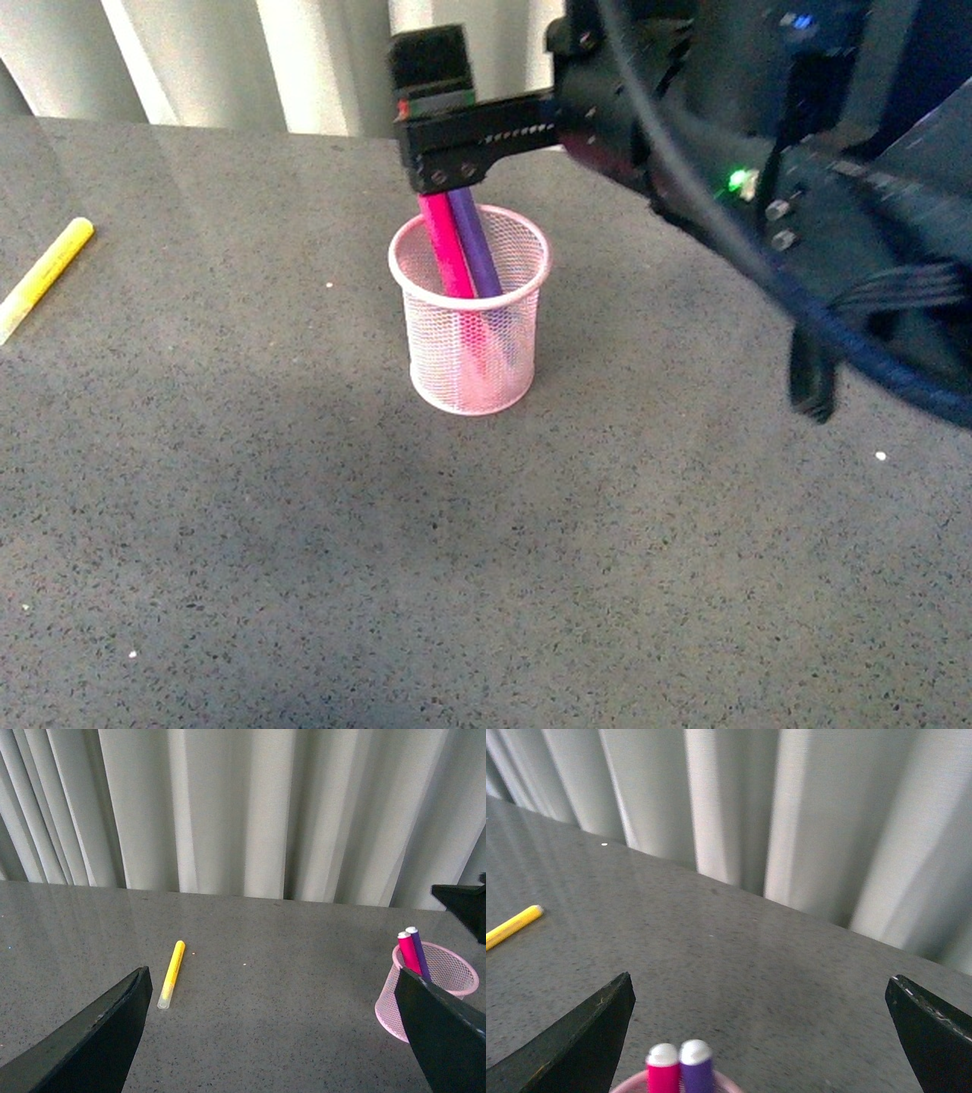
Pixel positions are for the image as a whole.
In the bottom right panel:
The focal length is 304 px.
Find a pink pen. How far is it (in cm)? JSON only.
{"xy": [662, 1074], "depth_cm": 13.8}
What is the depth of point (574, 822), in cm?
59.8
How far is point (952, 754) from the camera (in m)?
0.23
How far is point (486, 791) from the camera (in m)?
0.71
